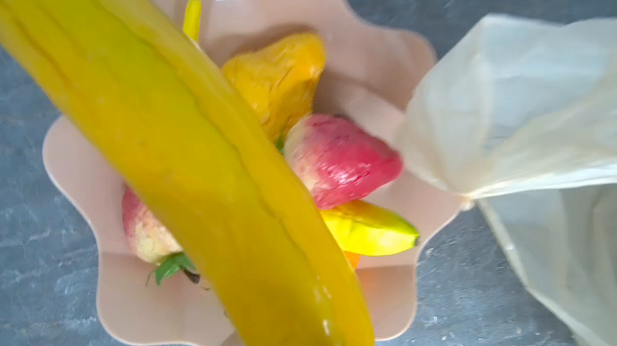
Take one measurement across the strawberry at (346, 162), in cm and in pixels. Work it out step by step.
Real span ≈ 5.4 cm
Endpoints: (313, 114), (368, 195)
Span in the image = √((368 − 313)² + (195 − 114)²) = 98 px
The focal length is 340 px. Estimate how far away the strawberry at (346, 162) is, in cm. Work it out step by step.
Distance from the camera = focal length × real span / span in the image = 340 × 5.4 / 98 = 18.7 cm
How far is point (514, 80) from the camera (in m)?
0.148
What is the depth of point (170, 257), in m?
0.196
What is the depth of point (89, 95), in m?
0.065
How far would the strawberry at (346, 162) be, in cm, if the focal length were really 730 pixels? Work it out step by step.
Distance from the camera = focal length × real span / span in the image = 730 × 5.4 / 98 = 40.2 cm
